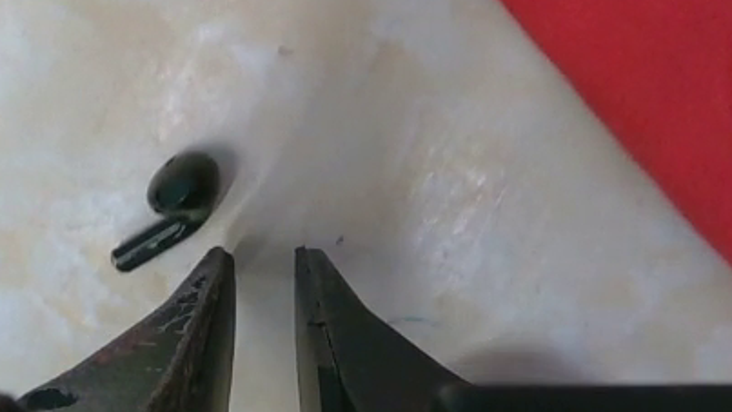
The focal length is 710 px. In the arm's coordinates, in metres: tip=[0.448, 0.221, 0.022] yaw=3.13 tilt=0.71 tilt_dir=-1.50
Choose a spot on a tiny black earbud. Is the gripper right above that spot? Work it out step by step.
Tiny black earbud: pixel (186, 187)
Going straight down, the gripper lands at: (268, 259)
Gap right in the image: about -0.015 m
Gap up in the image: about 0.017 m
Image right, in the arm's axes = (cos(yaw), sin(yaw)) = (cos(3.13), sin(3.13)) = (-1.000, 0.012)
Image up, in the arm's axes = (-sin(yaw), cos(yaw)) = (-0.012, -1.000)
Move = gap right * image right + gap up * image up = -0.015 * (-1.000, 0.012) + 0.017 * (-0.012, -1.000) = (0.015, -0.017) m
Target = tip + move = (0.448, 0.221) + (0.015, -0.017) = (0.463, 0.204) m
Length of the move = sqrt(0.015^2 + (-0.017)^2) = 0.023 m
Lined up (within 0.02 m)? 0.023 >= 0.02, so no
